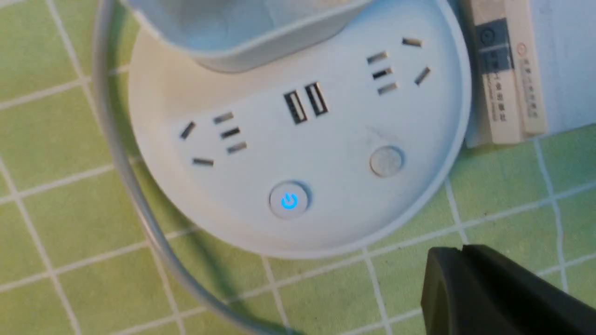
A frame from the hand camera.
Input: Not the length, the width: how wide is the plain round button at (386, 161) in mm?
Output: 14
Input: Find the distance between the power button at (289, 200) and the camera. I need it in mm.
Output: 169
